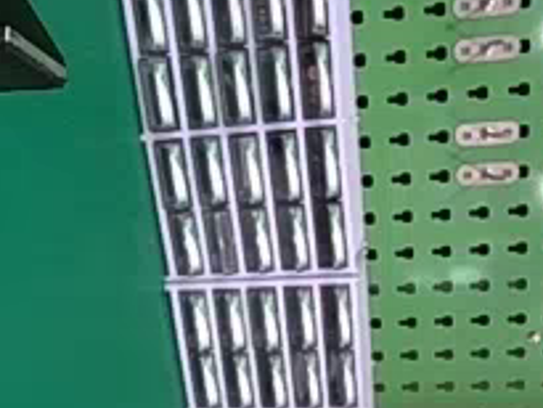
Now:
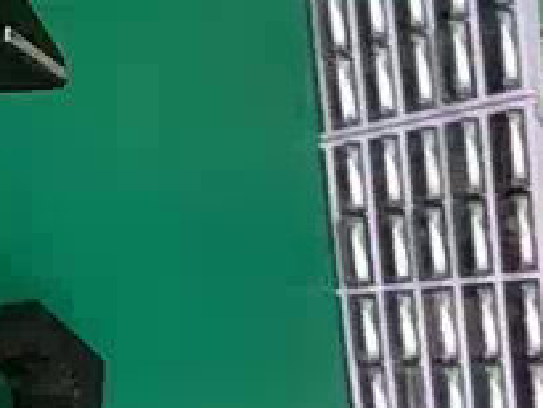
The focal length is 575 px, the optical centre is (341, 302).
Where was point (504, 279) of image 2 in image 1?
[305, 126]
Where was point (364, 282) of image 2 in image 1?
[169, 127]
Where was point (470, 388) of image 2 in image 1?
[275, 229]
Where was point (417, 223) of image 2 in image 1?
[221, 67]
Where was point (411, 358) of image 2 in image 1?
[220, 203]
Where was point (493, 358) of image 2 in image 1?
[296, 201]
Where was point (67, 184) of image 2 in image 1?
out of view
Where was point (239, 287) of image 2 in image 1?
[37, 120]
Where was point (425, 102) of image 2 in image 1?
out of view
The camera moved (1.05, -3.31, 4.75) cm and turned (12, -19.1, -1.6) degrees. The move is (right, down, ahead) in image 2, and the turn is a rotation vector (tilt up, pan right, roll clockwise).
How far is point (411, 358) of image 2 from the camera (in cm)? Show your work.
Match in image 1: (220, 203)
Lens distortion: small
Corrected for the turn = (220, 203) rotated by (-12, 19.1, 1.6) degrees = (416, 325)
Disparity in y = 325 - 358 = -33 px
Pixels from centre = 325 - 302 = 23 px
Depth = (focal length * move down - pixels from centre * move ahead) / disparity = (575 * (-3.31) - 23 * 4.75) / (-33) = (-1903.25 - 109.25) / (-33) = -2012.5 / (-33) = 61.0 cm
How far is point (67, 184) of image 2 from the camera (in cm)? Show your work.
Match in image 1: out of view, so can't triangulate
Depth ~ 33.3 cm
